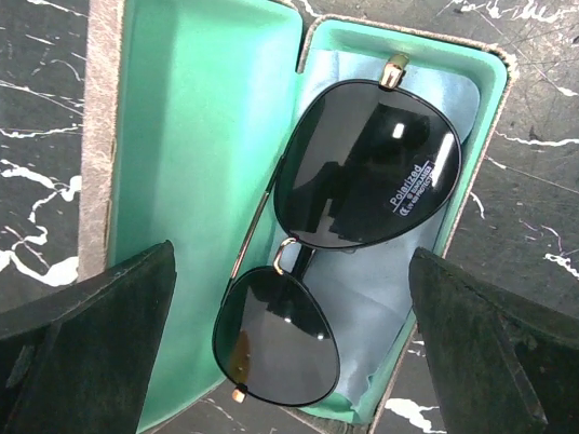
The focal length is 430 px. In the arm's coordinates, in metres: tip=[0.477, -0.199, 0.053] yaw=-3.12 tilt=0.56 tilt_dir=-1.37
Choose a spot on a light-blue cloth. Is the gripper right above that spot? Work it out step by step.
Light-blue cloth: pixel (360, 287)
Spot straight below the gripper: (290, 240)
Error right in the image ≈ 0.027 m
Error up in the image ≈ -0.019 m
Image right, in the arm's axes = (cos(yaw), sin(yaw)) = (cos(-3.12), sin(-3.12)) = (-1.000, -0.022)
Image up, in the arm's axes = (-sin(yaw), cos(yaw)) = (0.022, -1.000)
Move = error right × image right + error up × image up = 0.027 × (-1.000, -0.022) + (-0.019) × (0.022, -1.000) = (-0.027, 0.018) m
Target = tip + move = (0.477, -0.199) + (-0.027, 0.018) = (0.450, -0.181) m
Length of the move = √((-0.027)² + 0.018²) = 0.032 m
Lined up (within 0.02 m)? 0.032 ≥ 0.02, so no
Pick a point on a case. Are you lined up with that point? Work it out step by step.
Case: pixel (204, 64)
Spot straight below the gripper: (290, 240)
Error right in the image ≈ -0.023 m
Error up in the image ≈ 0.064 m
Image right, in the arm's axes = (cos(yaw), sin(yaw)) = (cos(-3.12), sin(-3.12)) = (-1.000, -0.022)
Image up, in the arm's axes = (-sin(yaw), cos(yaw)) = (0.022, -1.000)
Move = error right × image right + error up × image up = -0.023 × (-1.000, -0.022) + 0.064 × (0.022, -1.000) = (0.024, -0.063) m
Target = tip + move = (0.477, -0.199) + (0.024, -0.063) = (0.501, -0.262) m
Length of the move = √(0.024² + (-0.063)²) = 0.067 m
Lined up (within 0.02 m)? 0.067 ≥ 0.02, so no
